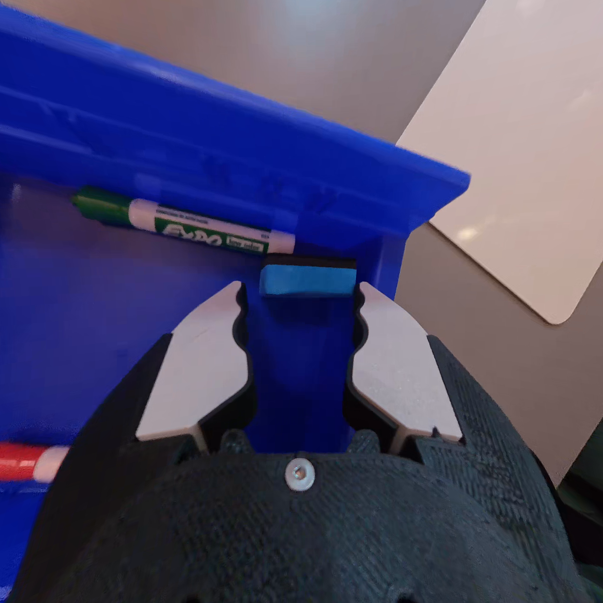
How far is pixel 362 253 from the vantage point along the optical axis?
158 millimetres

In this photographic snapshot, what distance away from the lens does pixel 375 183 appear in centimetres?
9.7

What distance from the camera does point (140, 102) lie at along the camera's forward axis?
0.247ft

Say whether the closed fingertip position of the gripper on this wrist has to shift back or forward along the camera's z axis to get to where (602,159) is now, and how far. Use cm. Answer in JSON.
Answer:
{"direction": "forward", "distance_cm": 8.6}

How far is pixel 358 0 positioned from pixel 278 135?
0.183m

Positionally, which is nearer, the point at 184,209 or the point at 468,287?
the point at 184,209

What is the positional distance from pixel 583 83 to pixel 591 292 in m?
0.185

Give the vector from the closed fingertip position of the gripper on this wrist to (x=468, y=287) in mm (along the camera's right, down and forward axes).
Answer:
(141, -3, 69)

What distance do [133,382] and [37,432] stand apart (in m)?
0.147

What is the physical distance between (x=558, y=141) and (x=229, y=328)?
0.314 metres

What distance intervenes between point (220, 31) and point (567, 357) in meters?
0.389

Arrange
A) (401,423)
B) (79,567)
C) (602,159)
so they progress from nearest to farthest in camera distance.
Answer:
1. (79,567)
2. (401,423)
3. (602,159)

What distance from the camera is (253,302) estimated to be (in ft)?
0.575

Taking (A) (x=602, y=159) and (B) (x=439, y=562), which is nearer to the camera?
(B) (x=439, y=562)

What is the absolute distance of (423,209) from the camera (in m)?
0.109

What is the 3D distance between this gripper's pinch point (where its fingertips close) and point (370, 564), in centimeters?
11.7

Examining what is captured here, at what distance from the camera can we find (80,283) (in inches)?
5.92

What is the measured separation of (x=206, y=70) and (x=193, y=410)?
0.196 m

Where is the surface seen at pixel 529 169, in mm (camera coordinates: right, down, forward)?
(194, -112, 214)

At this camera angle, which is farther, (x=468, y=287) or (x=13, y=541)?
(x=468, y=287)

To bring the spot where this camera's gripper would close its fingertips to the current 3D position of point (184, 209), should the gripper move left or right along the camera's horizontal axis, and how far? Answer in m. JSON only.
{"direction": "left", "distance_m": 0.068}

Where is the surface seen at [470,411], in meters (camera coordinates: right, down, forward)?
(0.044, 0.029, 0.066)

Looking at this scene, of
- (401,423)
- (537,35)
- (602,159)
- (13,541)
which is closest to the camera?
(401,423)

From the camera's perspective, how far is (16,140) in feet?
0.342

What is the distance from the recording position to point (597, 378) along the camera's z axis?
257mm

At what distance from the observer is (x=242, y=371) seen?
0.251 feet

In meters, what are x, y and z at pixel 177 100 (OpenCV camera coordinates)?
(-0.036, -0.058, 0.073)
